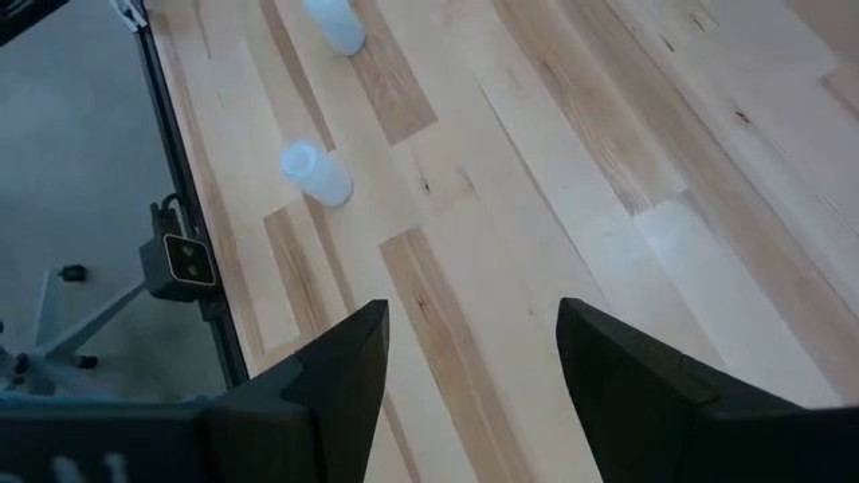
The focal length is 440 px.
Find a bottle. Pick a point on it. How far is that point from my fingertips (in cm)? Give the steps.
Where the fingertips would meet: pixel (475, 319), depth ≈ 10.9 cm
Bottle: pixel (312, 168), depth ≈ 31.4 cm
Forward = object depth - fingertip depth = 31.4 - 10.9 = 20.5 cm
Right of the fingertips ≈ -9.8 cm
Down from the fingertips ≈ -7.4 cm
Total distance = √(forward² + right² + down²) = √(20.5² + (-9.8)² + (-7.4)²) = 23.9 cm
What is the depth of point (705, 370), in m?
0.067
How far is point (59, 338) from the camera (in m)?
1.198
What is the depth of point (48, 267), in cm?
147.7
